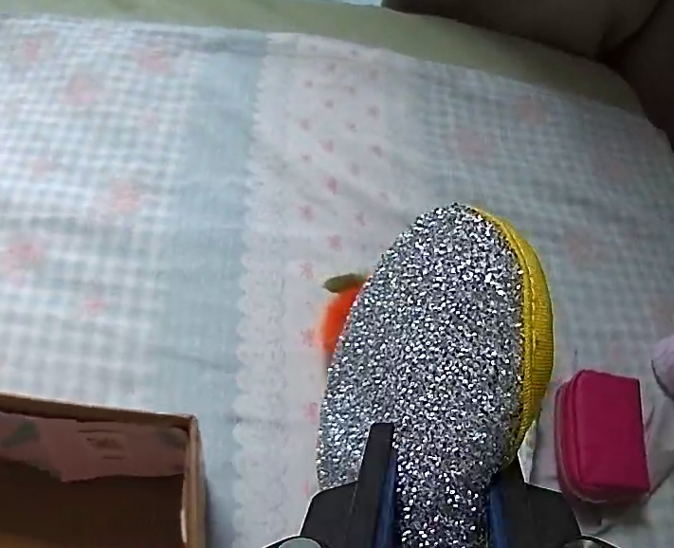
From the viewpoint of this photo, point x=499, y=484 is 95 mm away.
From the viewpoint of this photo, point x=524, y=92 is 685 mm away.
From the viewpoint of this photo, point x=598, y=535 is 370 mm away.
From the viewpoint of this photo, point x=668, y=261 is 559 mm away.
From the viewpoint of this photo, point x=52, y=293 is 422 mm away.
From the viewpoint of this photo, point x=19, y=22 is 601 mm away.
